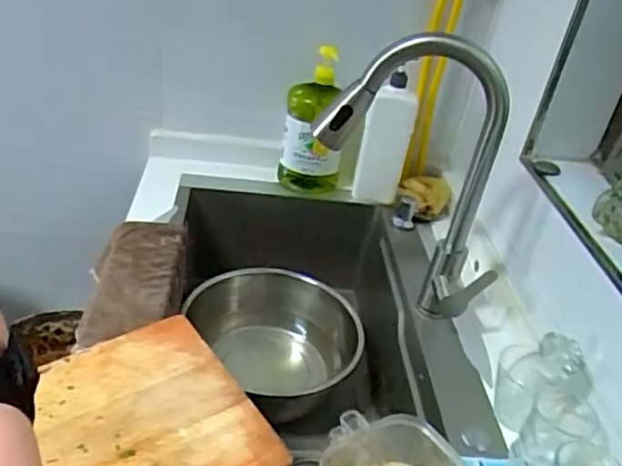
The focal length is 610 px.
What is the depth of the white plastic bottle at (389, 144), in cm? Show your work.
Edge pixels: (402, 66), (372, 203)
Physical size ≈ 25.4 cm
Size in pixels = √((402 - 372)² + (203 - 66)²) = 140 px
Depth = focal length · physical size / size in pixels = 610 · 25.4 / 140 = 110.7 cm
